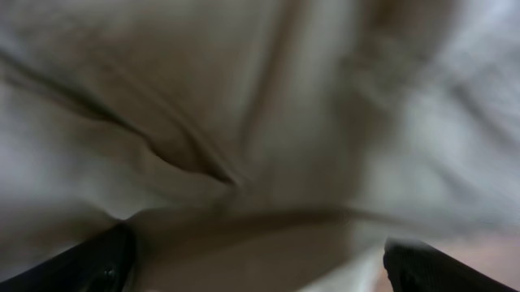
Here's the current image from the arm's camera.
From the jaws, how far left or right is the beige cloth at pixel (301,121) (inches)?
Right: 0.6 inches
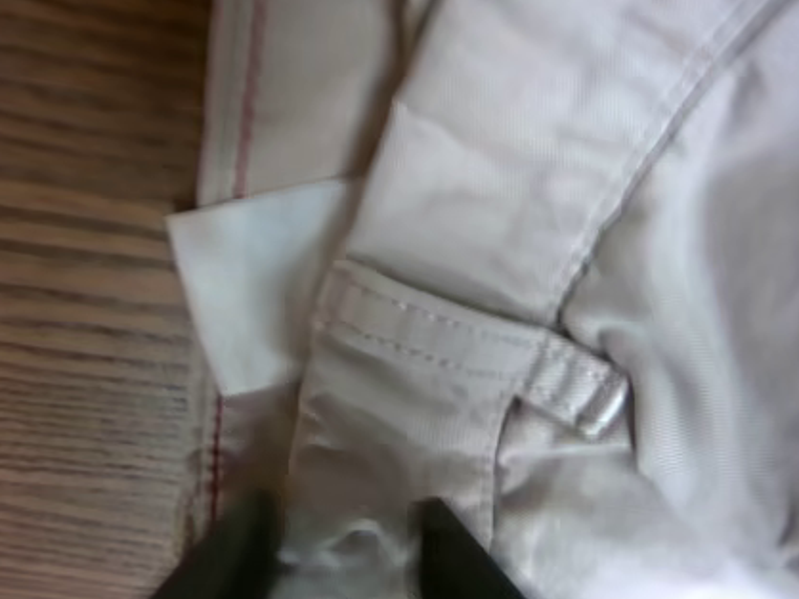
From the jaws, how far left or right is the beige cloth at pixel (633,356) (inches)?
Right: 2.1 inches
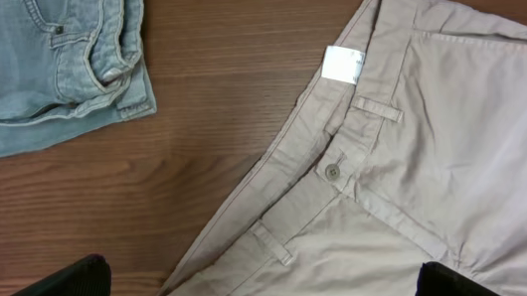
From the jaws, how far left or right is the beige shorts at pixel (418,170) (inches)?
Right: 6.8 inches
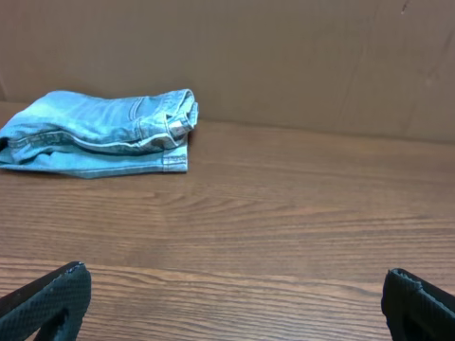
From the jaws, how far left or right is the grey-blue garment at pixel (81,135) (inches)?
Left: 8.4 inches
